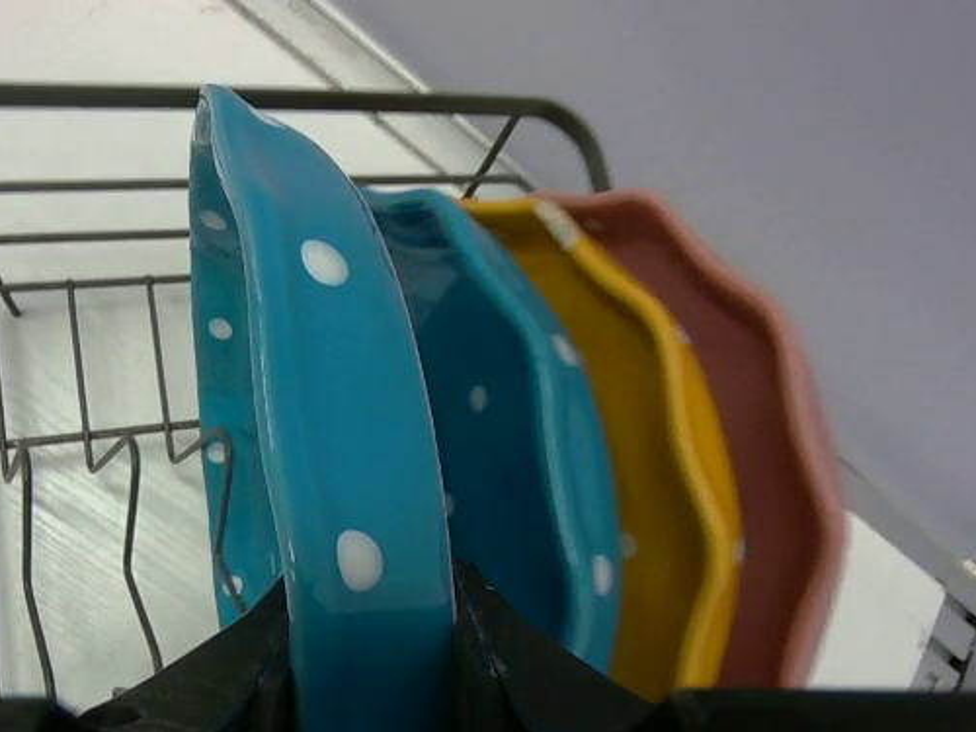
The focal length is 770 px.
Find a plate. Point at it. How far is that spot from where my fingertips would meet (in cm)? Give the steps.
Where the fingertips would meet: at (381, 573), depth ≈ 14.9 cm
Plate: at (746, 342), depth ≈ 18.4 cm
Ahead = object depth - fingertip depth = 18.4 - 14.9 = 3.5 cm
Right of the fingertips ≈ 8.8 cm
Down from the fingertips ≈ -5.0 cm
Distance = √(ahead² + right² + down²) = √(3.5² + 8.8² + (-5.0)²) = 10.7 cm
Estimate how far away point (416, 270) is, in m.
0.186
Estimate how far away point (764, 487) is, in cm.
17.8
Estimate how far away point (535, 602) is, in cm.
15.7
